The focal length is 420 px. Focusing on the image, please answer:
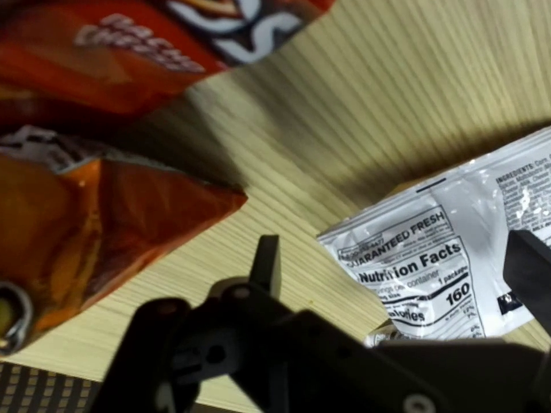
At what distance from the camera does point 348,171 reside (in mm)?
178

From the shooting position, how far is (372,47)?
0.135m

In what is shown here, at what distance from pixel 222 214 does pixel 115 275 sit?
50mm

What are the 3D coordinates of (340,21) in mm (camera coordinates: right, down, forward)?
(20, -58, 129)

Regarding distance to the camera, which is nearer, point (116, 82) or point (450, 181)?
point (116, 82)

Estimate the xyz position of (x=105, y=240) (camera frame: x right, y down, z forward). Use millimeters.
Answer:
(-45, 9, 118)

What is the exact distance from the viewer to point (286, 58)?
0.451 feet

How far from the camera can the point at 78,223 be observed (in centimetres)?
11.6

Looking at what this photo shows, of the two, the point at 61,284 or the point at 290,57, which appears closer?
the point at 61,284

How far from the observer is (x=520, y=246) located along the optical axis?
13.9 cm

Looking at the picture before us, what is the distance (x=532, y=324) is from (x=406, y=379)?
0.312 meters

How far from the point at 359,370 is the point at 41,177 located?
8.6cm

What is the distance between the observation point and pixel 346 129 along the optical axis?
16.1cm

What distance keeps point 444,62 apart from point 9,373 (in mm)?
567

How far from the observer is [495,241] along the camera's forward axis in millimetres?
163

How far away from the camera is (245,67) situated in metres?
0.140

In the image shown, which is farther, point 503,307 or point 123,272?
point 503,307

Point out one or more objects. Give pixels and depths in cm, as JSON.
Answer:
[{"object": "red bag", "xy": [127, 63], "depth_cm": 9.6}, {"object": "orange bag", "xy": [41, 212], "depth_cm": 10.7}, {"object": "white bag", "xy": [477, 241], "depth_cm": 16.1}]
